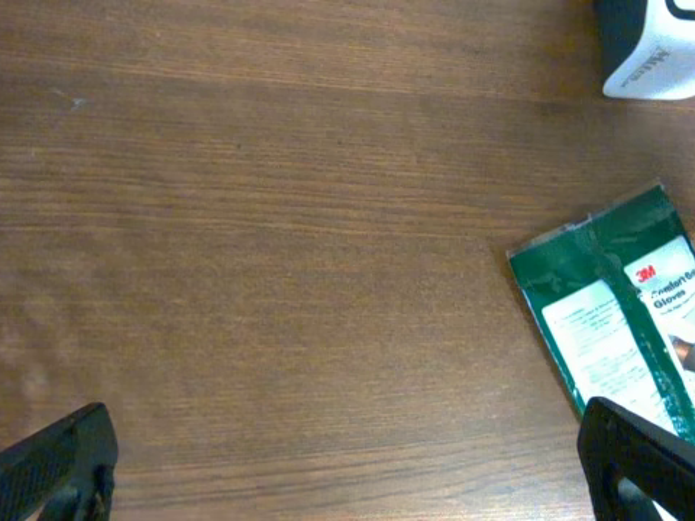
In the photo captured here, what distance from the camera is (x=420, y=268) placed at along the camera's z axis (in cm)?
32.0

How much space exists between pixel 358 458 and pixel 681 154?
339 millimetres

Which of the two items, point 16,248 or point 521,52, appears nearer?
point 16,248

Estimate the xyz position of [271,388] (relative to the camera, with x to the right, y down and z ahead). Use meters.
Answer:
(-0.047, 0.080, 0.293)

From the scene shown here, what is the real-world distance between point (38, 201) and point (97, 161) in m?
0.04

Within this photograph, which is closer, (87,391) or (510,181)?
(87,391)

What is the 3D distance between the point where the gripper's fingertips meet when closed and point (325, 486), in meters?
0.22

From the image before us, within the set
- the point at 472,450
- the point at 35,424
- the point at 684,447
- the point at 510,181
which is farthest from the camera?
the point at 510,181

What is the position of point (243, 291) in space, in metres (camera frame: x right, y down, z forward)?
(-0.066, 0.020, 0.300)

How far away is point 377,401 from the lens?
0.989 ft

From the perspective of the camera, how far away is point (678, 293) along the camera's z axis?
1.119 ft

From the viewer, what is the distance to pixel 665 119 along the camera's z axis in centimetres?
37.0

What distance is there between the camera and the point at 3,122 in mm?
294

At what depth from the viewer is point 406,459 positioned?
0.978 ft

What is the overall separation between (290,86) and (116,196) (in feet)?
0.45

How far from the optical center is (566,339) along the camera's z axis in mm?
324

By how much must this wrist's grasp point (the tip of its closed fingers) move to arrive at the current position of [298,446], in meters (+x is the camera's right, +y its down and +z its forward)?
(-0.029, 0.081, 0.195)

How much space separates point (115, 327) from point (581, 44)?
1.306 feet

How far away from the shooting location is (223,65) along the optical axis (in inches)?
12.65

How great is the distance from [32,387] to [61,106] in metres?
0.17

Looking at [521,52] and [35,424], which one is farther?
[521,52]

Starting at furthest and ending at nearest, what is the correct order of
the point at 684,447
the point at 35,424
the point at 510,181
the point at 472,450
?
the point at 510,181 > the point at 472,450 > the point at 35,424 > the point at 684,447

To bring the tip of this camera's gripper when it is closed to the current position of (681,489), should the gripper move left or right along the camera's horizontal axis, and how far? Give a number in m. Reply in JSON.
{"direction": "right", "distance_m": 0.049}

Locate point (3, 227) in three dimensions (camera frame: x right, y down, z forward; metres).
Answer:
(-0.209, -0.020, 0.284)

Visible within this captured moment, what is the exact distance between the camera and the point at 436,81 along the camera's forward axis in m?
0.34

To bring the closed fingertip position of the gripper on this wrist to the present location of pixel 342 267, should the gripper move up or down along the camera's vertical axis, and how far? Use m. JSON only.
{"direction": "up", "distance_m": 0.030}

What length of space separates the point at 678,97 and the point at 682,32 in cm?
7.6
